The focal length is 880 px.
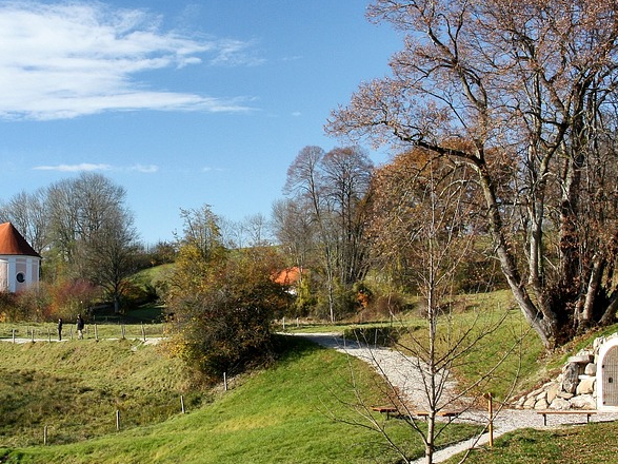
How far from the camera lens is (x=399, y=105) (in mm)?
28383

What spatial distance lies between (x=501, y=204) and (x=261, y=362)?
41.8ft

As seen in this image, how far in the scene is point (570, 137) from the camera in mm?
28173

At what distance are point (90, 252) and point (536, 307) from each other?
165 feet

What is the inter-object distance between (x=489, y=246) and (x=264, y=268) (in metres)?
11.4

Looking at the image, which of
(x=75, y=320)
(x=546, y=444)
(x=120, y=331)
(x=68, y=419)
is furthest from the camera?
(x=75, y=320)

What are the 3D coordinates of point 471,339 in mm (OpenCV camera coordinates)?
(5895, 3947, 33324)

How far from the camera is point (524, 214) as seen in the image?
28.9 meters

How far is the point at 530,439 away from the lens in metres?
21.3

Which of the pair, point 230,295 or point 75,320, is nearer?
point 230,295

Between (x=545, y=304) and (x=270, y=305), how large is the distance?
1205cm

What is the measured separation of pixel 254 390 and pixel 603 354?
1288 cm

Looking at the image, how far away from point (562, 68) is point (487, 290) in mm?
16792

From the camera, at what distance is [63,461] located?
1106 inches

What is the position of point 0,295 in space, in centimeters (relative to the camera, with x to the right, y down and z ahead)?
(-2319, 480, 6447)

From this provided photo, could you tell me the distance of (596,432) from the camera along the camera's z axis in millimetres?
21847

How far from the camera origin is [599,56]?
2599cm

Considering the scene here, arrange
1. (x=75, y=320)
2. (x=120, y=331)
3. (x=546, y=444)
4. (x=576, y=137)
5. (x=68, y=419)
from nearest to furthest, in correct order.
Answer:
1. (x=546, y=444)
2. (x=576, y=137)
3. (x=68, y=419)
4. (x=120, y=331)
5. (x=75, y=320)

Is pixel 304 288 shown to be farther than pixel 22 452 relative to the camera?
Yes

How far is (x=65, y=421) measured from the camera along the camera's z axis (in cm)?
3477

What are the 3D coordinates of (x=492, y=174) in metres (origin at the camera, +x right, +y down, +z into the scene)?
(5.69, -1.79, 28.56)

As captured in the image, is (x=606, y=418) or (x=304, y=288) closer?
(x=606, y=418)

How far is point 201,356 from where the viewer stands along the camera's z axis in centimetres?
3601
